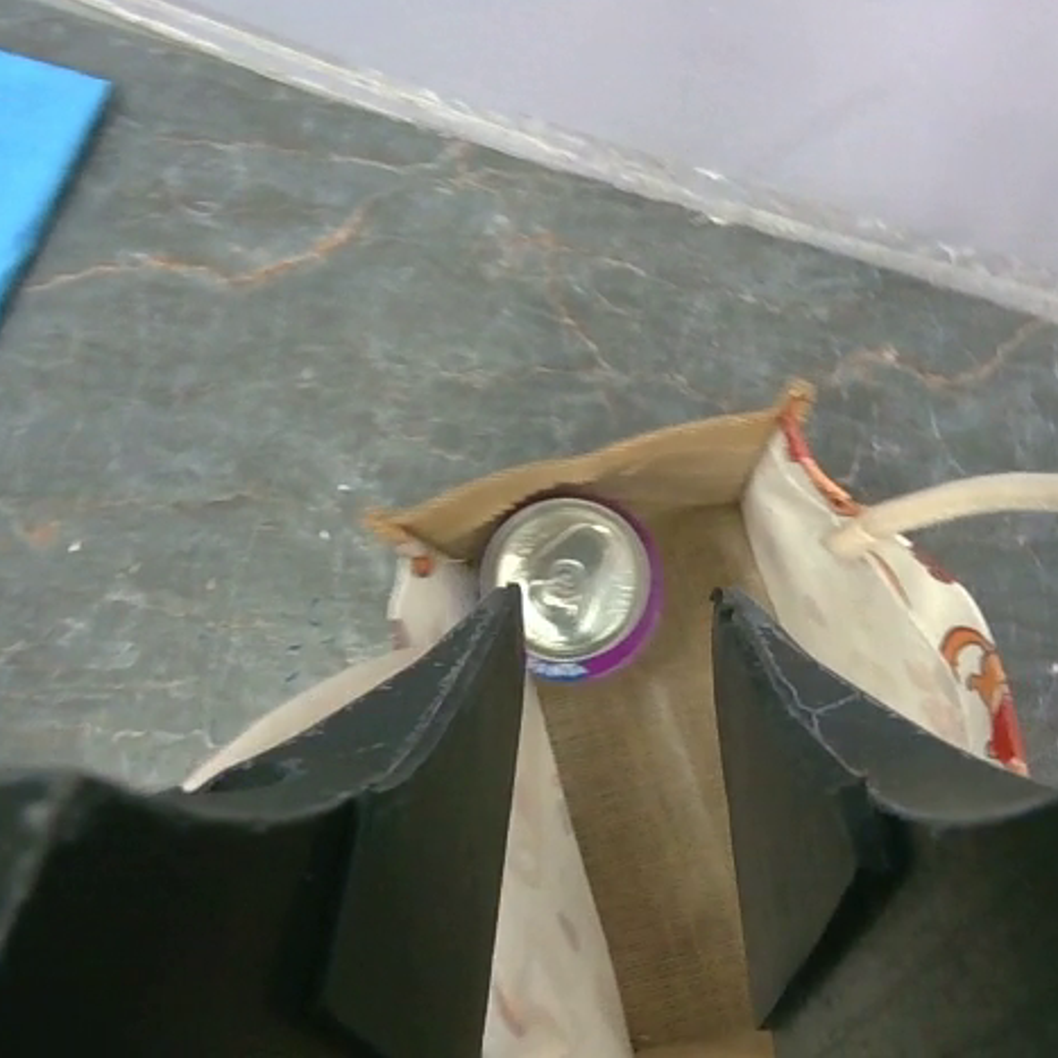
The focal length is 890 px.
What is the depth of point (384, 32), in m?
0.430
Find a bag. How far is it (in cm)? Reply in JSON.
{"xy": [640, 943], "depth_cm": 36.8}
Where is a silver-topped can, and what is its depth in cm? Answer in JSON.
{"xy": [578, 558], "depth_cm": 29.1}
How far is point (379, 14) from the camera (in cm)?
41.8
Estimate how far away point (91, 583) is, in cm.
41.8
